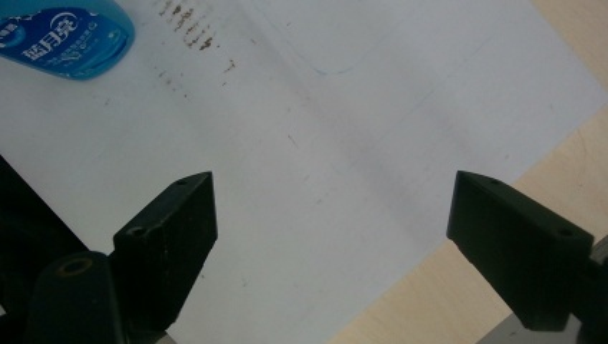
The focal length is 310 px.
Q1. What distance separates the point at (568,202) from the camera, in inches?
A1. 12.8 in

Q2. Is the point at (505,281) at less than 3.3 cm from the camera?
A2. No

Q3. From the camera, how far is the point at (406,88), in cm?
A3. 31.1 cm

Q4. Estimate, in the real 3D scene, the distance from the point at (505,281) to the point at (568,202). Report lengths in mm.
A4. 339 mm

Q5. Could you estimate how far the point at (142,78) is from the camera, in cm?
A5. 31.6 cm

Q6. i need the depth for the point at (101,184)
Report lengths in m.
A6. 0.323 m

